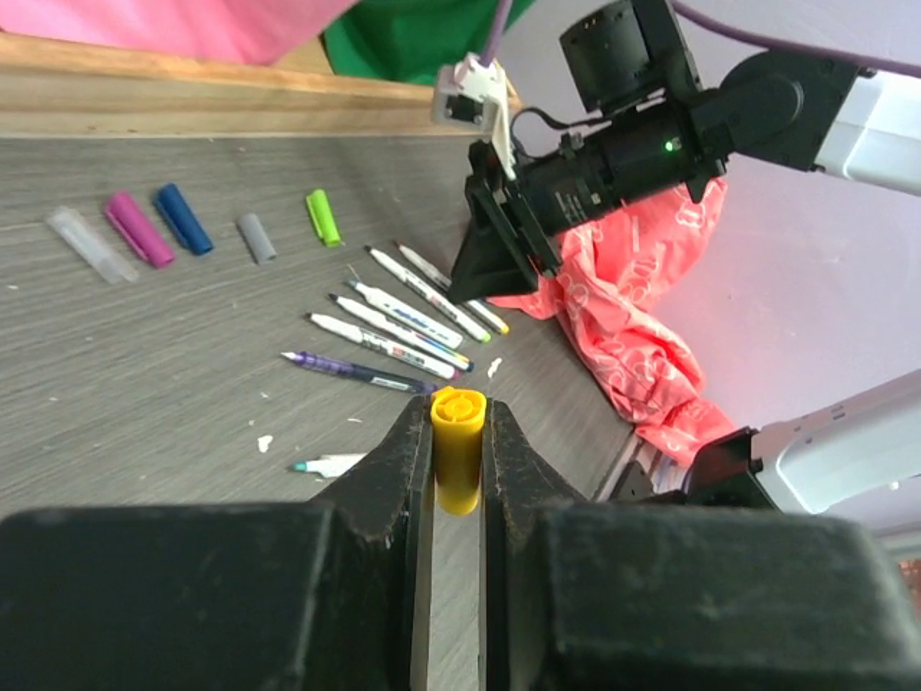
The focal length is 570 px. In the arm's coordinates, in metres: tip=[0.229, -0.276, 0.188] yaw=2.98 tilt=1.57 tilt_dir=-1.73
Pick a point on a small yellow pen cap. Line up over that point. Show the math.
Small yellow pen cap: at (458, 449)
Where the gripper would land: (177, 564)
Offset right in the image ≈ -0.011 m (measured parallel to the ground, though from here the point appears right of the landing spot)
Offset up in the image ≈ -0.021 m (measured parallel to the ground, though from here the point appears above the landing spot)
Image right, in the arm's axes = (cos(yaw), sin(yaw)) = (cos(2.98), sin(2.98)) = (-0.987, 0.161)
Image up, in the arm's axes = (-sin(yaw), cos(yaw)) = (-0.161, -0.987)
Move = offset right × image right + offset up × image up = -0.011 × (-0.987, 0.161) + (-0.021) × (-0.161, -0.987) = (0.014, 0.019) m
New position = tip + move = (0.229, -0.276) + (0.014, 0.019) = (0.243, -0.257) m
Distance to move = √(0.014² + 0.019²) = 0.024 m
Lined up before the move (within 0.02 m)? 0.024 ≥ 0.02, so no
